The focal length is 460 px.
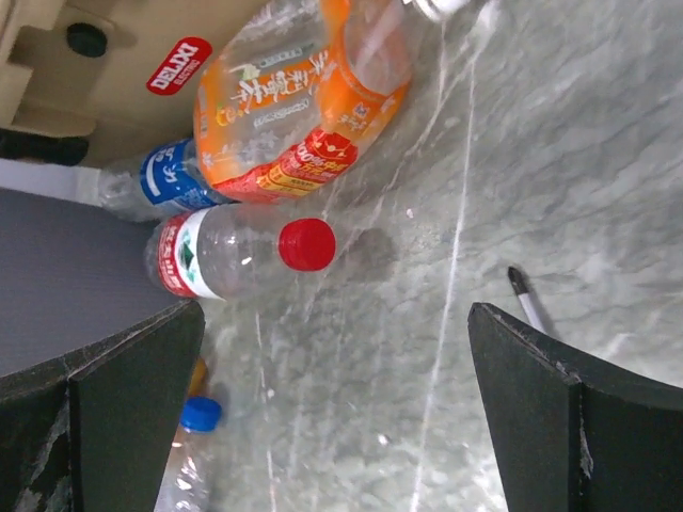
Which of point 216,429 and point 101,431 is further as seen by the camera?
point 216,429

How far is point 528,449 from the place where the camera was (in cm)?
9.9

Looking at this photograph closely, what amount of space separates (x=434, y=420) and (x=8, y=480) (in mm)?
206

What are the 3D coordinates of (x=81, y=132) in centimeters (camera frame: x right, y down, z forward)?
(-21.6, -10.2, 38.7)

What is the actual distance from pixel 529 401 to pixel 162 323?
9.1 cm

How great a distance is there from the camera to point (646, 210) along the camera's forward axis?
0.581ft

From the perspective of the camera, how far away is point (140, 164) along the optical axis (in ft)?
1.420

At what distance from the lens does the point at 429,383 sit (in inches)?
9.66

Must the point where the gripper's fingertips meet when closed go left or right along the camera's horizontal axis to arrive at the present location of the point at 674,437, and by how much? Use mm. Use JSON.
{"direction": "right", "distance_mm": 41}

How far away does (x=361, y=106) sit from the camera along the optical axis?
0.772 feet

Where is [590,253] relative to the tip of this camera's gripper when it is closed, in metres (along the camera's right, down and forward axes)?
(0.106, -0.019, 0.042)

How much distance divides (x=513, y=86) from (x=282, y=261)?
0.170 meters

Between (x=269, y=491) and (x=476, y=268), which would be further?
(x=269, y=491)

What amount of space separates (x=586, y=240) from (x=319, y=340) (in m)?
0.180

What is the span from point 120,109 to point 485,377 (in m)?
0.379

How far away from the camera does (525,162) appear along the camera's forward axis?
0.706 ft

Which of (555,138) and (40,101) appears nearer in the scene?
(555,138)

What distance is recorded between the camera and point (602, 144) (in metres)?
0.191

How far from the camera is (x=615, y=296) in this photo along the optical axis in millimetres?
183

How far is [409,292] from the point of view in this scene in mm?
259

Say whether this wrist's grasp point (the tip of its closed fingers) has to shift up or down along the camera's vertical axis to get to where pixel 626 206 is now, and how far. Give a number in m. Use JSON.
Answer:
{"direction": "up", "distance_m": 0.038}

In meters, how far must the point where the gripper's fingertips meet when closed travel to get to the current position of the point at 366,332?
0.136

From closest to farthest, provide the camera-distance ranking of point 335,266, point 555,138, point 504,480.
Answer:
point 504,480, point 555,138, point 335,266

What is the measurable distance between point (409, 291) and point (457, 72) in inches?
4.82

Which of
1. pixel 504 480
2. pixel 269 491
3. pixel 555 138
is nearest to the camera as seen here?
pixel 504 480

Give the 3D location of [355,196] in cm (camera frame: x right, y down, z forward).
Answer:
(0.9, -3.8, 29.6)

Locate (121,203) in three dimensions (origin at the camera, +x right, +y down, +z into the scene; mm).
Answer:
(-209, -50, 443)
